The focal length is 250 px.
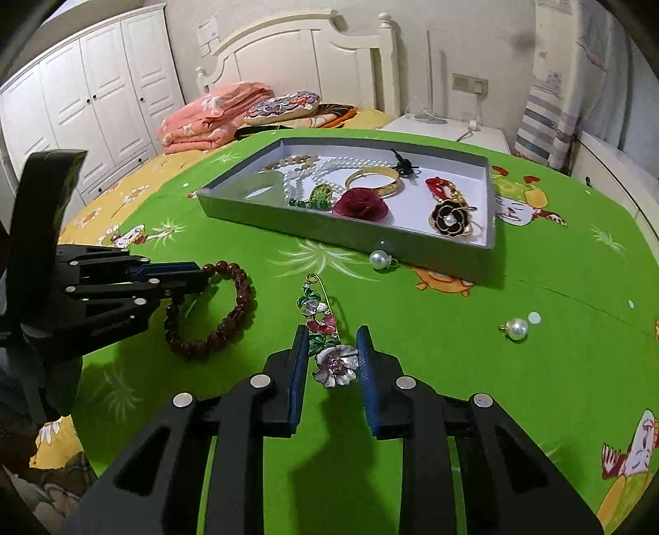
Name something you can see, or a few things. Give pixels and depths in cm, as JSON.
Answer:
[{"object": "flower brooch", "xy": [329, 345], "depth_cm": 11.7}]

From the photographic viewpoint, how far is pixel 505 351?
121mm

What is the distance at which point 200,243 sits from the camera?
0.238 meters

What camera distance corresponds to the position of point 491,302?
0.146 meters

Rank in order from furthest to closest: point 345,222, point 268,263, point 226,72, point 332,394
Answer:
1. point 226,72
2. point 268,263
3. point 345,222
4. point 332,394

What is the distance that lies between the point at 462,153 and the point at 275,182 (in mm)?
222

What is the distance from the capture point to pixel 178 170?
1019mm

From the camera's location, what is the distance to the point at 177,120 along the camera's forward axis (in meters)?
1.174

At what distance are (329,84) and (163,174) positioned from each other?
101.5 cm

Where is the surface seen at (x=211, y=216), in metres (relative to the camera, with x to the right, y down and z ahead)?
(-0.139, -0.065, 0.267)

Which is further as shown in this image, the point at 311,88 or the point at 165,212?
the point at 311,88

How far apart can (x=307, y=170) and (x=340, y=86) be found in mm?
1196

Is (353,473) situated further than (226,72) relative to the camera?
No

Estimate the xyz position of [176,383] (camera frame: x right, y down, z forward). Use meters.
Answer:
(-0.104, 0.075, 0.136)

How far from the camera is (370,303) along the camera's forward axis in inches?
6.37

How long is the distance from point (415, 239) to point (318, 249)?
80 millimetres

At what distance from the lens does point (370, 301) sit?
6.42 inches

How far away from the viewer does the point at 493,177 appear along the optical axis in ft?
0.843
